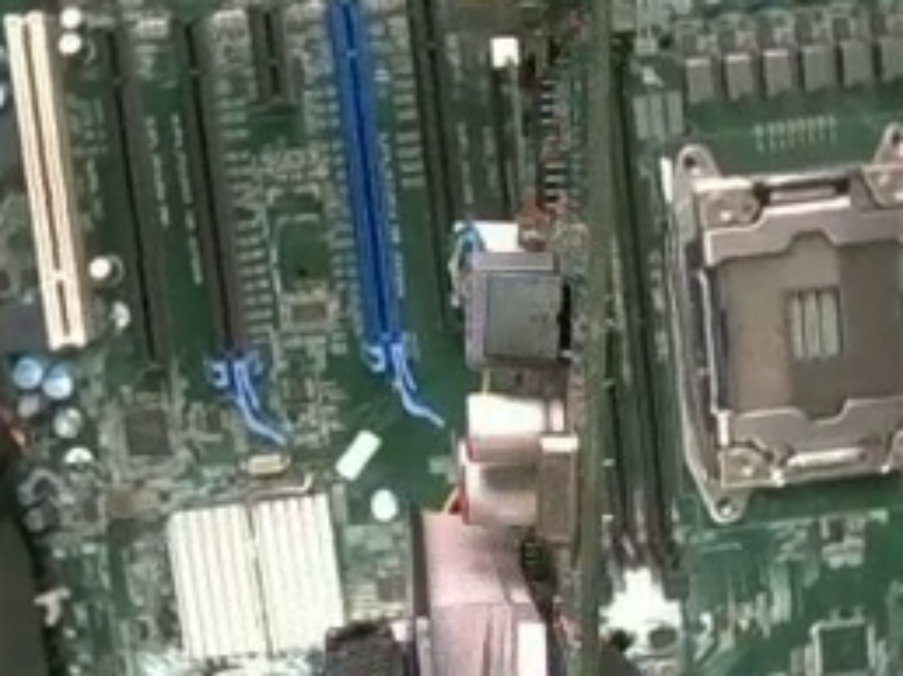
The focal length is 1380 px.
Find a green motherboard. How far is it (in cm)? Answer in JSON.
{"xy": [229, 131], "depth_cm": 36.6}
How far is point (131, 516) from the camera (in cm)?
37.4
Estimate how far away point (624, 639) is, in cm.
38.0
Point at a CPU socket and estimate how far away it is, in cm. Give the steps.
Location: (810, 288)
Endpoints: (797, 176), (828, 479)
Span in pixels = sqrt((828 - 797)^2 + (479 - 176)^2) = 305 px
Real span: about 8.3 cm
Depth = focal length * real span / span in pixels = 1380 * 8.3 / 305 = 37.6 cm
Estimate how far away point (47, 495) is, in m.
0.372
